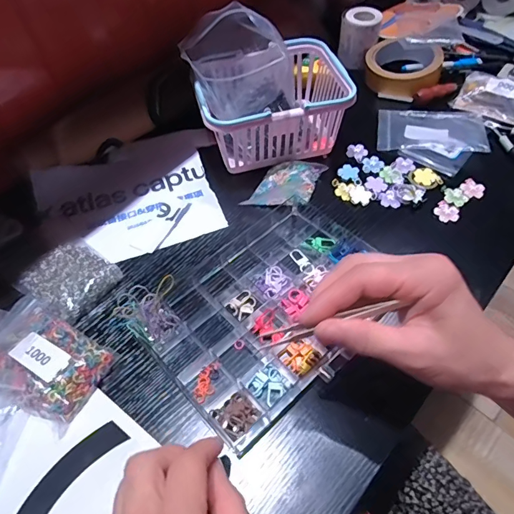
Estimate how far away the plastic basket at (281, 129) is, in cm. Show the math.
Opposite edges: (215, 140), (352, 80)
Real size ≈ 16.8 cm
Apparent size = √((352 − 215)² + (140 − 80)²) = 150 px
Focal length ≈ 420 px
Depth = focal length × real size ÷ apparent size = 420 × 16.8 ÷ 150 = 47.0 cm
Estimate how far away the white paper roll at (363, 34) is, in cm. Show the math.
Opposite edges: (364, 6), (351, 69)
Real size ≈ 8.8 cm
Apparent size = √((364 − 351)² + (69 − 6)²) = 64 px
Depth = focal length × real size ÷ apparent size = 420 × 8.8 ÷ 64 = 57.8 cm
